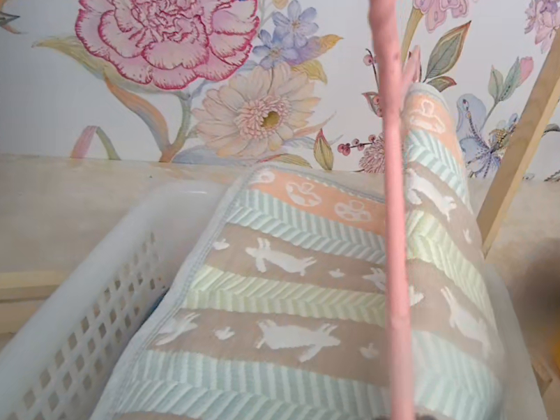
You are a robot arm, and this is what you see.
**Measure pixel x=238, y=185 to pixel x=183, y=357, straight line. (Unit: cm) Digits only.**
13.1

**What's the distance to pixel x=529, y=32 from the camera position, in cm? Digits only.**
57.8

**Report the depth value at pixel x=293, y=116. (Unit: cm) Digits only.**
57.8

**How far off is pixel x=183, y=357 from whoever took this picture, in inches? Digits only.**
10.5

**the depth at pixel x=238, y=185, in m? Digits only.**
0.362

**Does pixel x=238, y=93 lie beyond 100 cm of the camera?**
no

